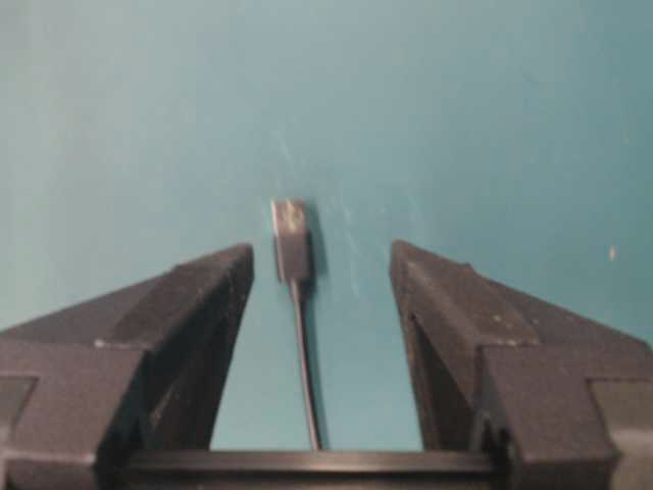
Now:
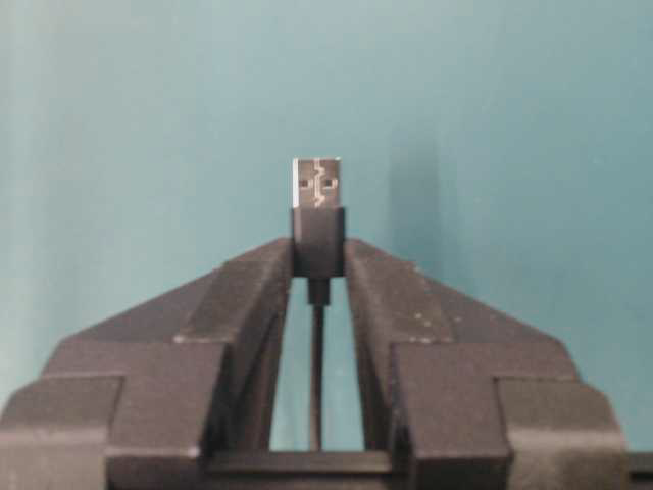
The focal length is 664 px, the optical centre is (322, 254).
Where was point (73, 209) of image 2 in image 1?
[110, 75]
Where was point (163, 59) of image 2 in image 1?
out of view
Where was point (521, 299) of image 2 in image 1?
[471, 90]
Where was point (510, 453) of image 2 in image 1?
on the gripper
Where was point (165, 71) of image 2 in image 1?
out of view
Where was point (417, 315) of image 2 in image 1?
on the gripper
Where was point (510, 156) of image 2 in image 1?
out of view
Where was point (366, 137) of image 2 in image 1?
out of view
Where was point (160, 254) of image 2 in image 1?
[181, 97]
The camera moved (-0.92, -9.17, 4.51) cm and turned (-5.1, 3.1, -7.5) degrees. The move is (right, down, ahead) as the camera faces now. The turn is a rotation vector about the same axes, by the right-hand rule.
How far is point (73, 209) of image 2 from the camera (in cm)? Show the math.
Same point in image 1: (110, 75)
Lens distortion: small
With the camera's turn undone = (110, 75) rotated by (5.1, -3.1, 7.5) degrees = (93, -24)
Disparity in y = -24 - 209 = -233 px
Pixels from centre = -24 - 254 = -278 px
Depth = (focal length * move down - pixels from centre * move ahead) / disparity = (664 * (-9.17) - (-278) * 4.51) / (-233) = (-6088.88 - (-1253.78)) / (-233) = -4835.1 / (-233) = 20.8 cm
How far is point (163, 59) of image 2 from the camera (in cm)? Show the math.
Same point in image 1: out of view, so can't triangulate
Depth ~ 21.5 cm
